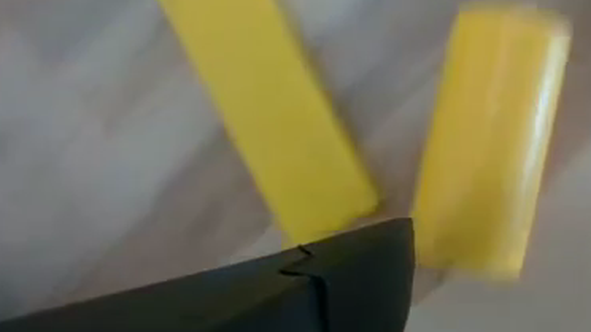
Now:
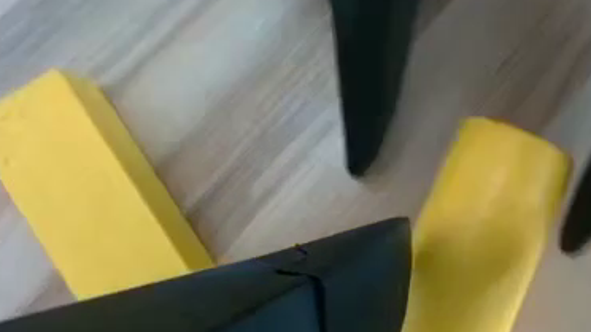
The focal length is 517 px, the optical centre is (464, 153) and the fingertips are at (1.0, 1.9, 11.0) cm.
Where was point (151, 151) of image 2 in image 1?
[308, 31]
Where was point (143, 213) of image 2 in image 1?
[307, 85]
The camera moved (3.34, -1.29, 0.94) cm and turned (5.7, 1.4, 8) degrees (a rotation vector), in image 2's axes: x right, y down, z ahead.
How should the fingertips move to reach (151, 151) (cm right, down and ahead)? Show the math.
In image 1: (308, 31)
Lens distortion: small
Corrected for the turn = (308, 31) rotated by (-5.7, -1.4, -8) degrees = (285, 107)
Shift in x = 285 - 151 = 134 px
Pixels from centre = 285 - 464 = -179 px
Depth = (focal length × move right - pixels from centre × move ahead) / shift = (517 × 3.34 - (-179) × 0.94) / 134 = (1726.78 - (-168.26)) / 134 = 1895.04 / 134 = 14.1 cm
Right of the camera = (x - centre x) × depth / focal length = (151 - 464) × 14.1 / 517 = -8.5 cm
Down from the camera = (y - centre y) × depth / focal length = (151 - 153) × 14.1 / 517 = -0.1 cm
From the fingertips = (right, down, depth) - fingertips = (-8.5, -0.1, 14.1) - (1.0, 1.9, 11.0) = (-9.5, -2.0, 3.1) cm
Between the fingers? no
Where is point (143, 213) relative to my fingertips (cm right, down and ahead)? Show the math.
In image 1: (307, 85)
Lens distortion: small
Corrected for the turn = (307, 85) rotated by (-5.7, -1.4, -8) degrees = (290, 160)
Shift in x = 290 - 143 = 147 px
Pixels from centre = 290 - 464 = -174 px
Depth = (focal length × move right - pixels from centre × move ahead) / shift = (517 × 3.34 - (-174) × 0.94) / 147 = (1726.78 - (-163.56)) / 147 = 1890.34 / 147 = 12.9 cm
Right of the camera = (x - centre x) × depth / focal length = (143 - 464) × 12.9 / 517 = -8.0 cm
Down from the camera = (y - centre y) × depth / focal length = (213 - 153) × 12.9 / 517 = 1.5 cm
From the fingertips = (right, down, depth) - fingertips = (-8.0, 1.5, 12.9) - (1.0, 1.9, 11.0) = (-9.0, -0.4, 1.9) cm
Between the fingers? no
